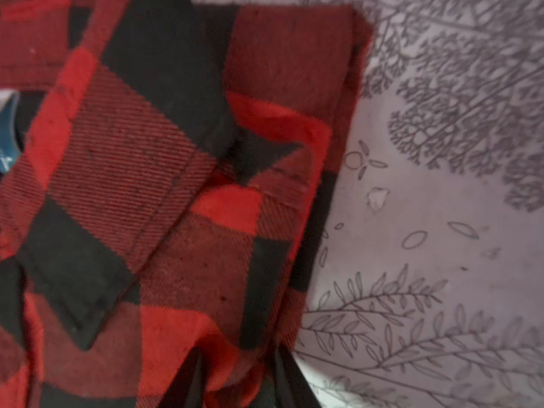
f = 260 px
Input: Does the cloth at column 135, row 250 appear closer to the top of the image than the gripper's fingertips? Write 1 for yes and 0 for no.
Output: 1.
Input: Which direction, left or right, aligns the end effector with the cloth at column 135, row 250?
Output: Left for the cloth at column 135, row 250.
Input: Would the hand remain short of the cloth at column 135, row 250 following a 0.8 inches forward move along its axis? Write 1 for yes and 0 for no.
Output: 0
